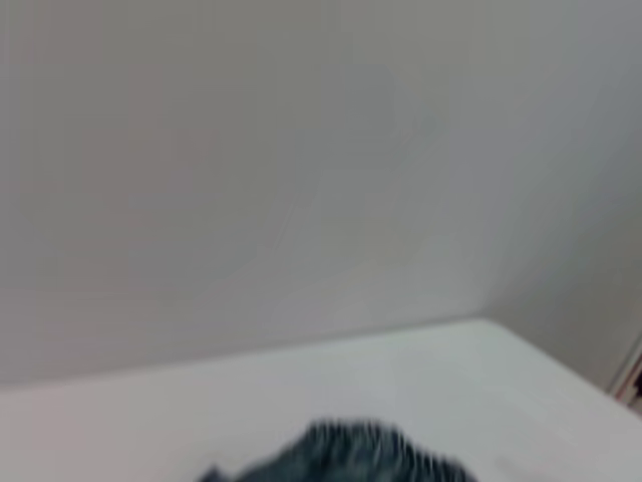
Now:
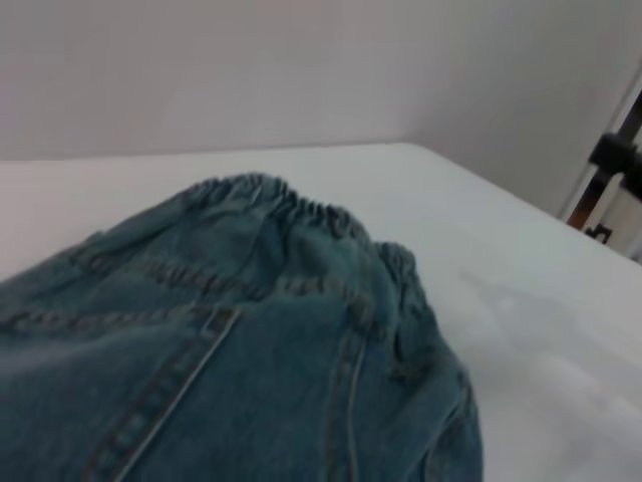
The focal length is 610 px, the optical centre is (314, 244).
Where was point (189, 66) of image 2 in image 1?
[273, 293]
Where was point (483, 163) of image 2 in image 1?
[537, 336]
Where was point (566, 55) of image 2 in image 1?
[617, 234]
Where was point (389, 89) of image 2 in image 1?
[452, 285]
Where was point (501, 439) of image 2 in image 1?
out of view
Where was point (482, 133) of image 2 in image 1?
[537, 310]
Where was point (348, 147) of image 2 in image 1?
[412, 342]
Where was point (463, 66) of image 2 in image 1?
[522, 256]
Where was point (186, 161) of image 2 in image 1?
[262, 379]
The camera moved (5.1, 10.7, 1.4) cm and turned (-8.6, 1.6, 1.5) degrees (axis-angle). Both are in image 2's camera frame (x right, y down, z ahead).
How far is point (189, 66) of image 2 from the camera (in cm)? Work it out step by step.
Same point in image 1: (273, 293)
Lens distortion: small
Corrected for the turn = (273, 293) rotated by (8.6, -1.6, -1.5) degrees = (256, 203)
Parallax in y = 203 - 66 = 137 px
Pixels from centre = 203 - 244 = -41 px
Depth = (focal length * move down - pixels from centre * move ahead) / parallax = (610 * 10.7 - (-41) * 1.4) / 137 = (6527 - (-57.4)) / 137 = 6584.4 / 137 = 48.1 cm
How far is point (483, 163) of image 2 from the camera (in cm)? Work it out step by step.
Same point in image 1: (537, 336)
Lens distortion: small
Corrected for the turn = (537, 336) rotated by (8.6, -1.6, -1.5) degrees = (517, 238)
Parallax in y = 238 - 163 = 75 px
Pixels from centre = 238 - 244 = -6 px
Depth = (focal length * move down - pixels from centre * move ahead) / parallax = (610 * 10.7 - (-6) * 1.4) / 75 = (6527 - (-8.4)) / 75 = 6535.4 / 75 = 87.1 cm
